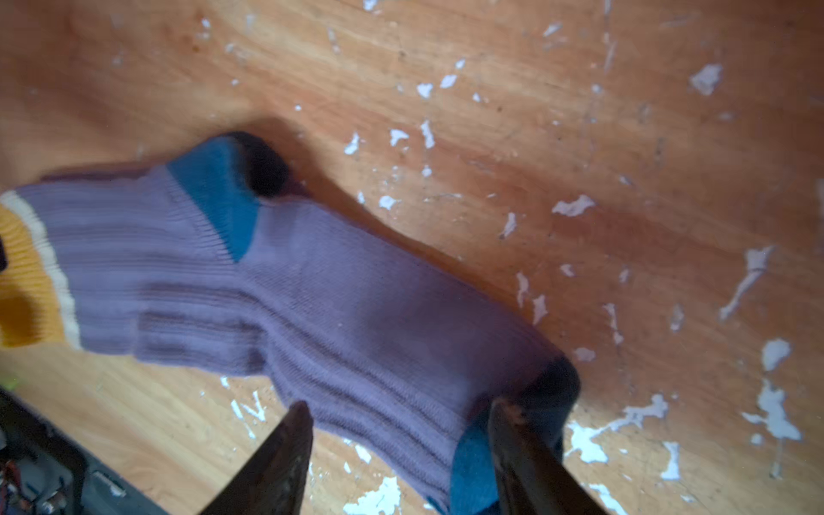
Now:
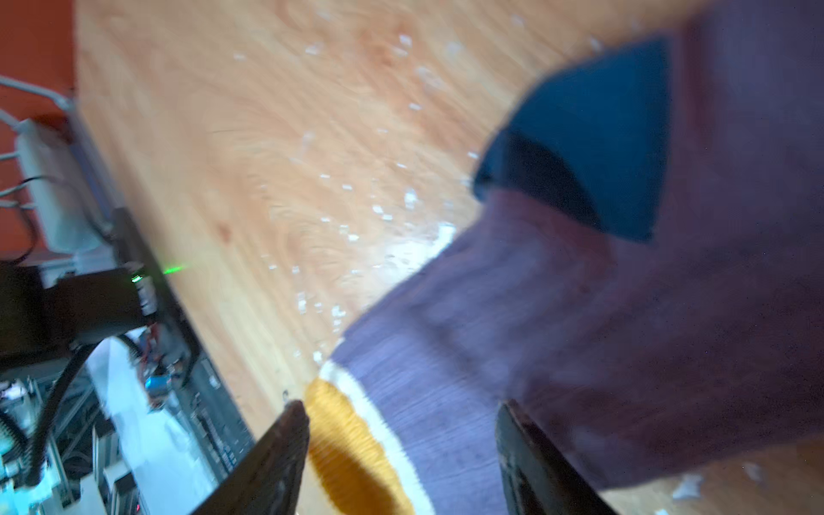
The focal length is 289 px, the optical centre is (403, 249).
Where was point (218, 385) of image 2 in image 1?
[123, 492]
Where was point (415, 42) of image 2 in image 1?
[215, 25]
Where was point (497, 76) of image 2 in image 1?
[291, 34]
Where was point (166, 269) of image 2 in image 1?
[9, 387]
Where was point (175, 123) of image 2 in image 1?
out of view
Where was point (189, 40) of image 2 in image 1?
out of view
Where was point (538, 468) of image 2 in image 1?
on the gripper
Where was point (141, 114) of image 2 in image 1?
out of view
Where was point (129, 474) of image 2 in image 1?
out of view
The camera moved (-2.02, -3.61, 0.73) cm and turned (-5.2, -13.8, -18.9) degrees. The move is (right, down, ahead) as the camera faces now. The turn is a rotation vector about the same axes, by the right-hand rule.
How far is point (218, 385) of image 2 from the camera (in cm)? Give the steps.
Match in image 1: (123, 492)
Lens distortion: small, but non-square pixels can throw off triangulation
Depth by eye ≈ 26.8 cm
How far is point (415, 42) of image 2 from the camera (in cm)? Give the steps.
Match in image 1: (215, 25)
Lens distortion: small, but non-square pixels can throw off triangulation
Depth by eye ≈ 11.2 cm
